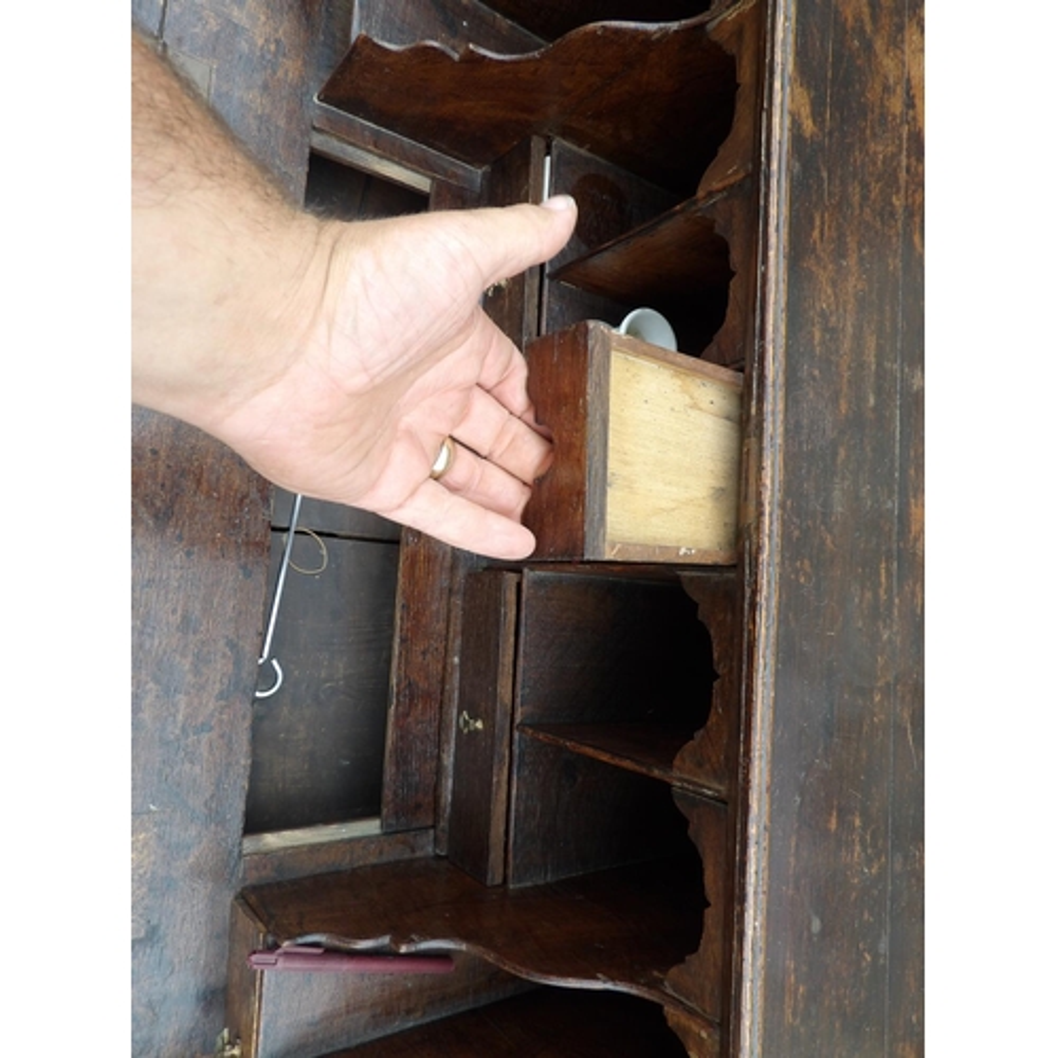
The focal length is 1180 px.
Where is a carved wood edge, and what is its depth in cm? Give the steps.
Pixel: (555, 96)
Endpoints: (322, 92), (745, 104)
Apparent size = √((745 - 322)² + (104 - 92)²) = 423 px
Actual size ≈ 26.9 cm
Distance = focal length × actual size / apparent size = 1180 × 26.9 / 423 = 75.0 cm
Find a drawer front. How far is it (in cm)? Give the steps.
Pixel: (483, 726)
Endpoints: (477, 879), (491, 570)
Apparent size = √((491 - 477)² + (879 - 570)²) = 309 px
Actual size ≈ 20.7 cm
Distance = focal length × actual size / apparent size = 1180 × 20.7 / 309 = 79.0 cm
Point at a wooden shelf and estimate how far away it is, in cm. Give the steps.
Pixel: (504, 921)
Endpoints: (242, 900), (699, 934)
Apparent size = √((699 - 242)² + (934 - 900)²) = 458 px
Actual size ≈ 28.2 cm
Distance = focal length × actual size / apparent size = 1180 × 28.2 / 458 = 72.7 cm
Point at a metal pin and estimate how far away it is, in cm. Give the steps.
Pixel: (276, 604)
Endpoints: (265, 697), (295, 494)
Apparent size = √((295 - 265)² + (697 - 494)²) = 205 px
Actual size ≈ 13.5 cm
Distance = focal length × actual size / apparent size = 1180 × 13.5 / 205 = 77.7 cm
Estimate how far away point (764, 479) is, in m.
0.610
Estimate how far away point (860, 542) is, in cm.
66.1
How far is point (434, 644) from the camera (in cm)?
82.2
